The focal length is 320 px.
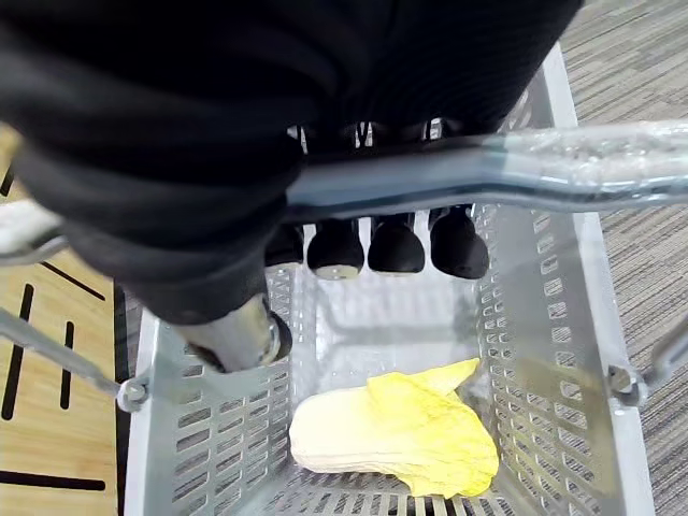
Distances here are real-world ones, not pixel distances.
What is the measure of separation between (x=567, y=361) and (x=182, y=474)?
24.2 cm

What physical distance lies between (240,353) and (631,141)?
9.6cm

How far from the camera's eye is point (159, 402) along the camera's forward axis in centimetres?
19.4

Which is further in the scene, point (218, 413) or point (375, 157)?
point (218, 413)

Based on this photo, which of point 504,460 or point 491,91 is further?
point 504,460

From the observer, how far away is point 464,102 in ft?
0.214

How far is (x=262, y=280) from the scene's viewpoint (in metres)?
0.073

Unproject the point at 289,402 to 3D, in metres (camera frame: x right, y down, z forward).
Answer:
(-0.049, 0.141, 0.348)

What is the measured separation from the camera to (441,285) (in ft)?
1.238

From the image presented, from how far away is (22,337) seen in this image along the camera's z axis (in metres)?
0.118

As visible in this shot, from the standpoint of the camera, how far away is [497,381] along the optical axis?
12.08 inches

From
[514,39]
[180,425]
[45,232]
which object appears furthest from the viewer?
[180,425]

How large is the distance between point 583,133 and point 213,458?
0.904ft

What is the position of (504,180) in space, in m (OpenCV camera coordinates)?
(0.034, -0.018, 0.065)

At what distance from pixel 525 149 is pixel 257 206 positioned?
0.053 meters

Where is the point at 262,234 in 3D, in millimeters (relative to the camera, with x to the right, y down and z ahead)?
(-14, -7, 61)

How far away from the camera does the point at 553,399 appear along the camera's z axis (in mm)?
202

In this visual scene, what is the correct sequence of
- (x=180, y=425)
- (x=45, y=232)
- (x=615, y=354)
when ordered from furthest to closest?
(x=180, y=425)
(x=615, y=354)
(x=45, y=232)

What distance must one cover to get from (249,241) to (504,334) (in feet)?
0.931

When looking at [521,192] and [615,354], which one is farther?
[615,354]

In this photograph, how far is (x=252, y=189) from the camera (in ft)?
0.173

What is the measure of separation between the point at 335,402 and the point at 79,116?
326mm

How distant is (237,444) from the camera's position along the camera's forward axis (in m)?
0.264
